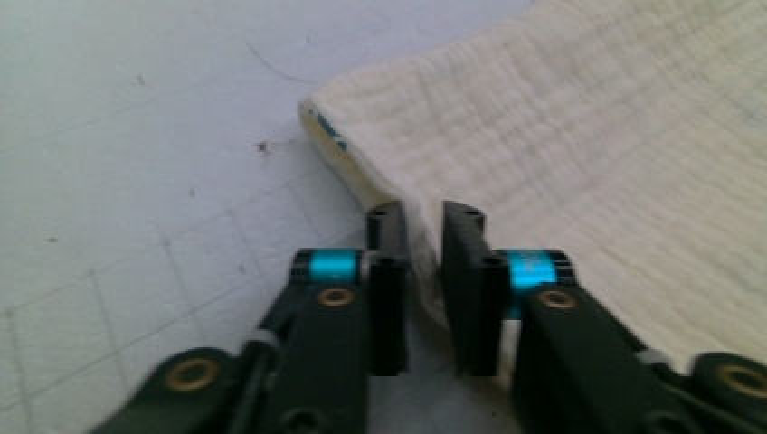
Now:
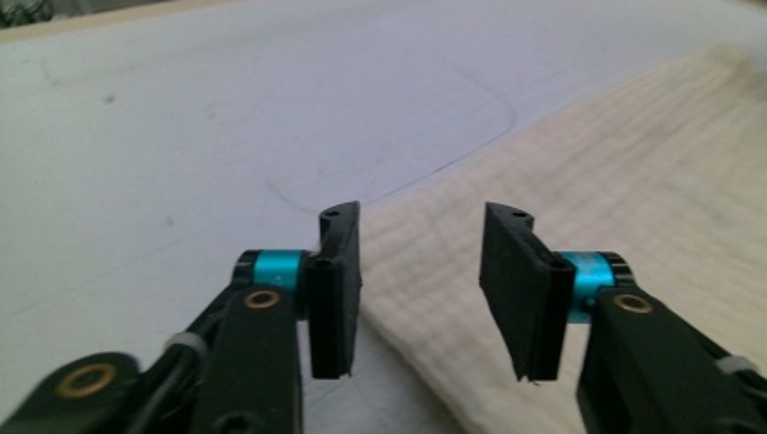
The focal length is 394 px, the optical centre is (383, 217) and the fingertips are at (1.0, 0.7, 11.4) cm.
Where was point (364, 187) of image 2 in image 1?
[354, 57]
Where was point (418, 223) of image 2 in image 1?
[409, 87]
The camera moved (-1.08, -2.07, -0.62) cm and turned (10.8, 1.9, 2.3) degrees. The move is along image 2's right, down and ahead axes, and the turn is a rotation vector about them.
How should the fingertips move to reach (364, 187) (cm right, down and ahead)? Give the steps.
Match in image 1: (354, 57)
Lens distortion: small
With the camera's turn undone = (354, 57) rotated by (-10.8, -1.9, -2.3) degrees = (338, 139)
Disparity in y = 139 - 187 = -48 px
Pixels from centre = 139 - 217 = -78 px
Depth = (focal length · move down - pixels from centre · move ahead) / disparity = (394 · (-2.07) - (-78) · (-0.62)) / (-48) = (-815.58 - 48.36) / (-48) = -863.94 / (-48) = 18.0 cm
Right of the camera = (x - centre x) · depth / focal length = (364 - 383) · 18.0 / 394 = -0.9 cm
Down from the camera = (y - centre y) · depth / focal length = (187 - 217) · 18.0 / 394 = -1.4 cm
From the fingertips = (right, down, depth) - fingertips = (-0.9, -1.4, 18.0) - (1.0, 0.7, 11.4) = (-1.9, -2.1, 6.6) cm
Between the fingers? no
